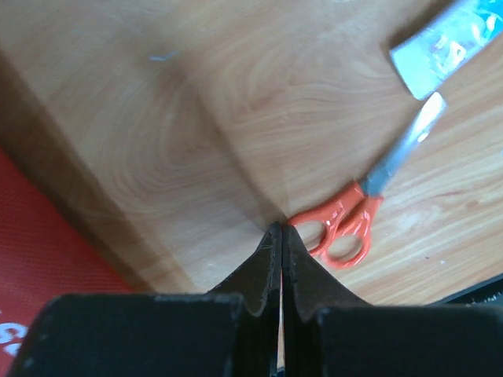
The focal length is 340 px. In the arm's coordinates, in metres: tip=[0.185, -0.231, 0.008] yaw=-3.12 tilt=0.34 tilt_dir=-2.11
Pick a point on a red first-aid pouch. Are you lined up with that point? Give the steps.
Red first-aid pouch: at (20, 259)
Going straight down, the gripper lands at: (281, 228)
Error right in the picture ≈ -0.079 m
Error up in the picture ≈ 0.030 m, ignoring height (the point only appears below the landing spot because of the viewpoint)
Picture right, in the arm's axes = (cos(yaw), sin(yaw)) = (cos(-3.12), sin(-3.12)) = (-1.000, -0.022)
Picture up, in the arm's axes = (-sin(yaw), cos(yaw)) = (0.022, -1.000)
Move = error right × picture right + error up × picture up = -0.079 × (-1.000, -0.022) + 0.030 × (0.022, -1.000) = (0.080, -0.028) m
Target = tip + move = (0.185, -0.231) + (0.080, -0.028) = (0.265, -0.259) m
Length of the move = √(0.080² + (-0.028)²) = 0.085 m
Lined up (within 0.02 m)? 0.085 ≥ 0.02, so no
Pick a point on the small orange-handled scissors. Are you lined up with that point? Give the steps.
Small orange-handled scissors: at (344, 214)
Going straight down, the gripper lands at: (281, 228)
Error right in the picture ≈ 0.028 m
Error up in the picture ≈ 0.005 m
Picture right, in the arm's axes = (cos(yaw), sin(yaw)) = (cos(-3.12), sin(-3.12)) = (-1.000, -0.022)
Picture up, in the arm's axes = (-sin(yaw), cos(yaw)) = (0.022, -1.000)
Move = error right × picture right + error up × picture up = 0.028 × (-1.000, -0.022) + 0.005 × (0.022, -1.000) = (-0.028, -0.006) m
Target = tip + move = (0.185, -0.231) + (-0.028, -0.006) = (0.157, -0.237) m
Length of the move = √((-0.028)² + (-0.006)²) = 0.029 m
Lined up (within 0.02 m)? 0.029 ≥ 0.02, so no
